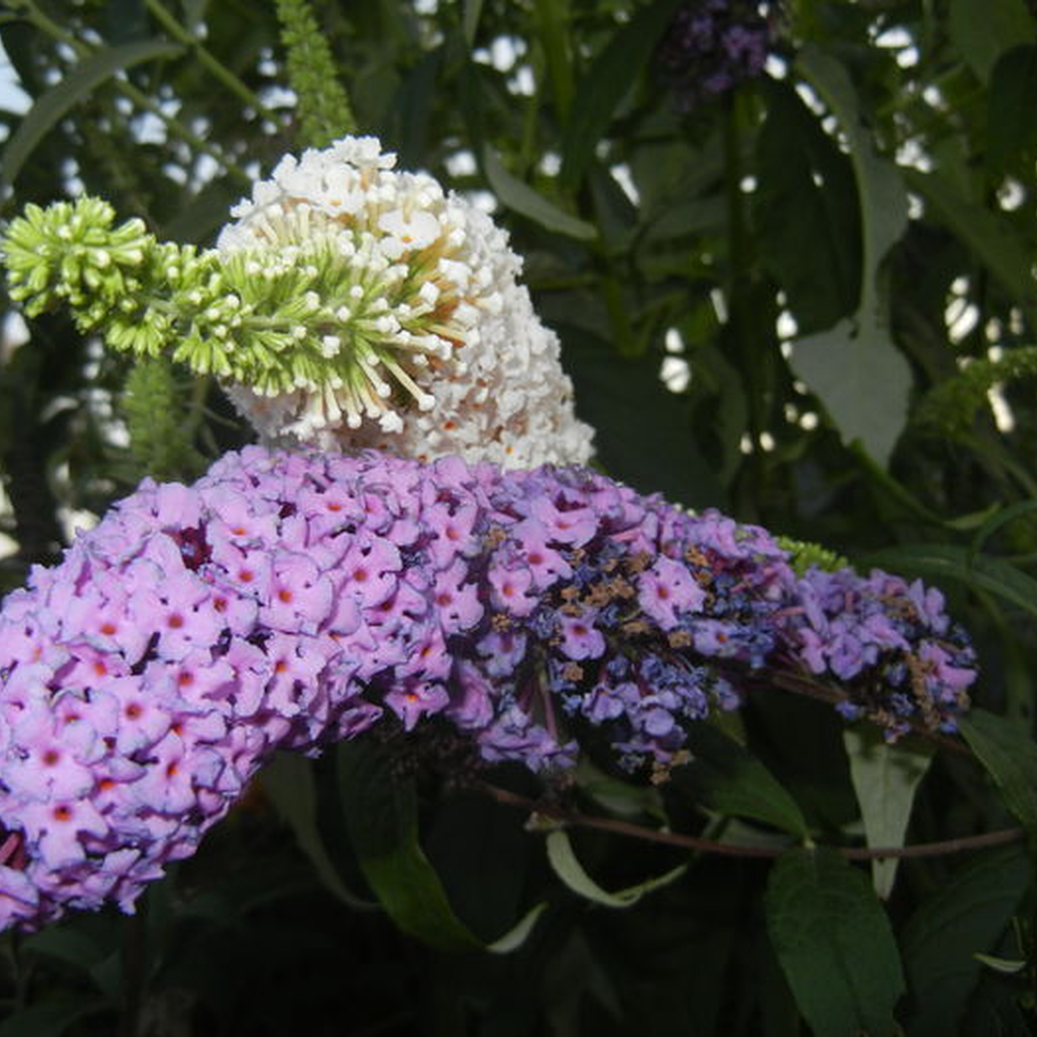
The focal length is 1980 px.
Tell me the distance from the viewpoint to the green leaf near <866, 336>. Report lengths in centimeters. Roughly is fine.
39
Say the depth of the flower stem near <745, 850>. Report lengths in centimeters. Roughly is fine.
36
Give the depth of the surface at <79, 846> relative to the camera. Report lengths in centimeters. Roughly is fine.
28
